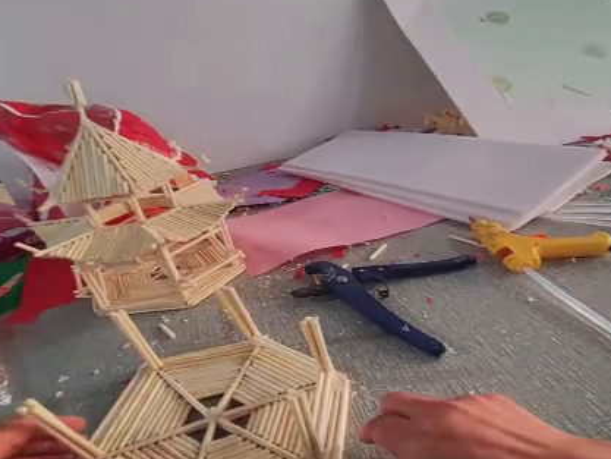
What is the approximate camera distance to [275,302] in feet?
1.524

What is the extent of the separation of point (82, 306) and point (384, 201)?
1.425 ft

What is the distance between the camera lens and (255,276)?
525 mm

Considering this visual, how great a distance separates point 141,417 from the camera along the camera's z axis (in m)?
0.335

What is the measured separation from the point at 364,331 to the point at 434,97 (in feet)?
2.714

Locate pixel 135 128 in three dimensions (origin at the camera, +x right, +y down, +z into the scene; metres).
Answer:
(-0.231, -0.183, 0.631)

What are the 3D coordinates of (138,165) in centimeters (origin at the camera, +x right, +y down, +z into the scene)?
(-16.0, -8.1, 44.4)

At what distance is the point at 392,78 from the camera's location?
39.78 inches

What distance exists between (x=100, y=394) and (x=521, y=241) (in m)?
0.435

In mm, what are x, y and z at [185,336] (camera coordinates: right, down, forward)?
(-114, 135, 435)

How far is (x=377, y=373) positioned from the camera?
353mm

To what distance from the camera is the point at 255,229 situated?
2.129 ft

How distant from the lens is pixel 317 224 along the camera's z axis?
0.633 m

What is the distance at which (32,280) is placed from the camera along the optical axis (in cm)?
60.0

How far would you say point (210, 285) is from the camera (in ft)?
1.665

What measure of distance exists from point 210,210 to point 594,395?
0.384 m

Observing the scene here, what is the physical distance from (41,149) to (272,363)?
0.492m
